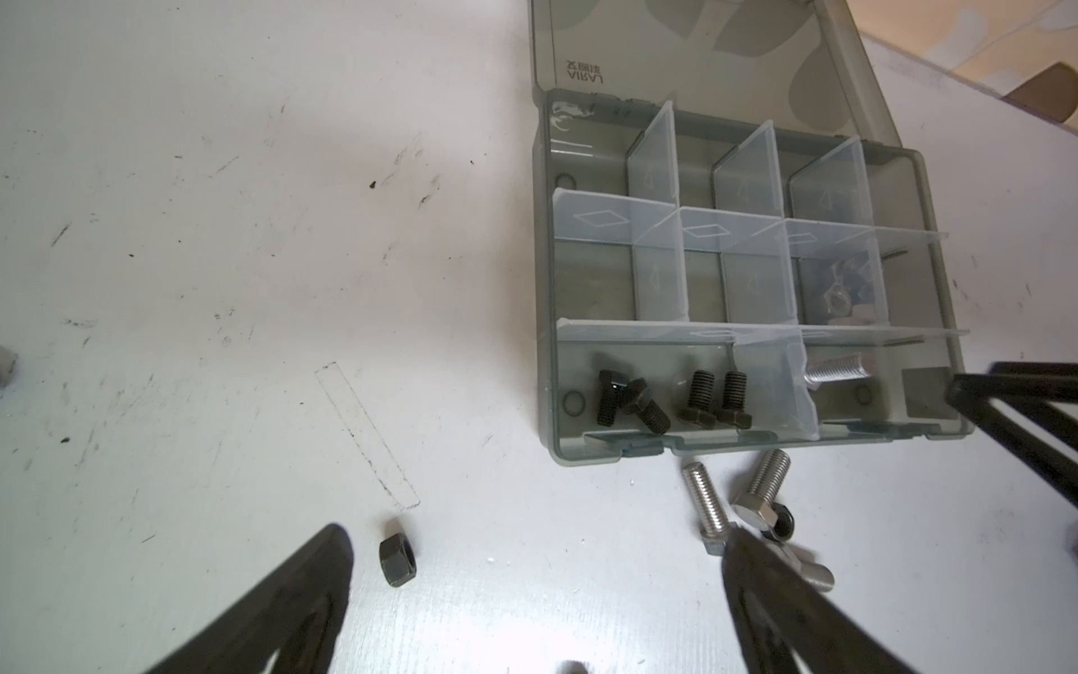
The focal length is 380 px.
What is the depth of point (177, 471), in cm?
18.9
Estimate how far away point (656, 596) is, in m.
0.23
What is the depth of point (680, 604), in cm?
23.8
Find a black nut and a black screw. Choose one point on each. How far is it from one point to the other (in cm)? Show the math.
Black nut: at (394, 551), depth ~ 19.0 cm
Black screw: at (612, 380), depth ~ 23.5 cm
Gap across the image ~ 14.1 cm
Depth gap = 23.5 - 19.0 = 4.5 cm
Distance = sqrt(gap across the image**2 + depth gap**2) = sqrt(14.1**2 + 4.5**2) = 14.8 cm
